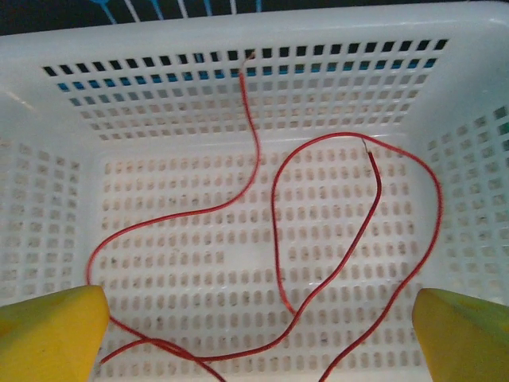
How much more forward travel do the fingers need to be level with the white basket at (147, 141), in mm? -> approximately 180 millimetres
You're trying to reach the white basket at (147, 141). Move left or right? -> left
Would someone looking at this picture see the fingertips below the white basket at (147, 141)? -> yes
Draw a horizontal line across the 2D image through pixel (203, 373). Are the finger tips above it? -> yes
